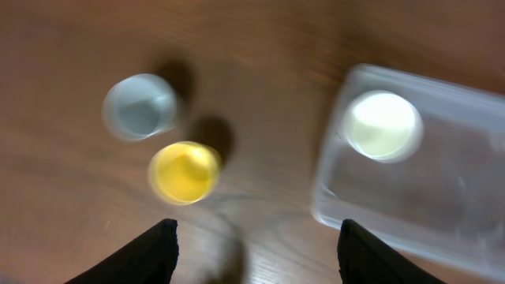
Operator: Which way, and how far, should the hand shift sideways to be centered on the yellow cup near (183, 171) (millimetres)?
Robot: 101 mm to the left.
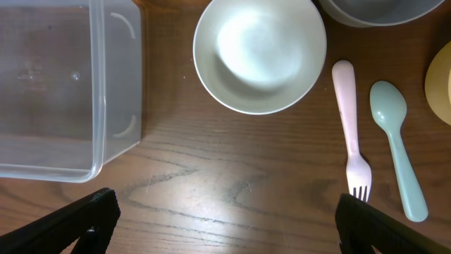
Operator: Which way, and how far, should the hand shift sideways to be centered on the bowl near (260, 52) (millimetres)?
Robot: 39 mm to the right.
